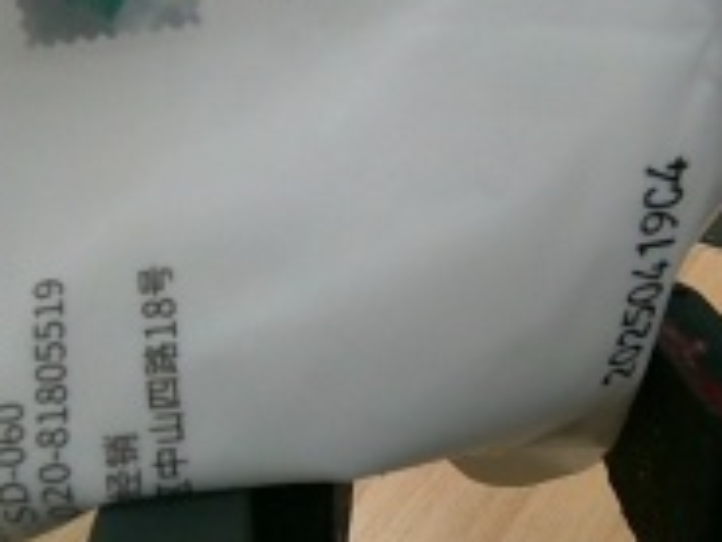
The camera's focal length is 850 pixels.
**Question:** How far is the point at (304,500) from the pouch at (209,174)? (Unit: cm) Just the number.
**Answer:** 2.7

**Question:** How far is the point at (378,166) from the point at (461,29)? (Unit: cm) Just the number.
**Answer:** 1.1

**Question:** How far is the point at (437,115) from the point at (484,536)? (Unit: cm) Just the number.
**Answer:** 19.0

**Question:** How far is the point at (425,485) from the point at (570,92)? (Unit: cm) Just the number.
**Answer:** 19.8

**Question:** What's the camera depth reading for the point at (437,115)? (Unit: cm) Just the number.
**Answer:** 6.1

**Question:** From the camera, how far is the pouch at (209,174)? (Unit: cm) Just the number.
**Answer:** 6.1

**Question:** Next: the point at (425,485) or the point at (378,166), which is closer to the camera?
**Answer:** point at (378,166)

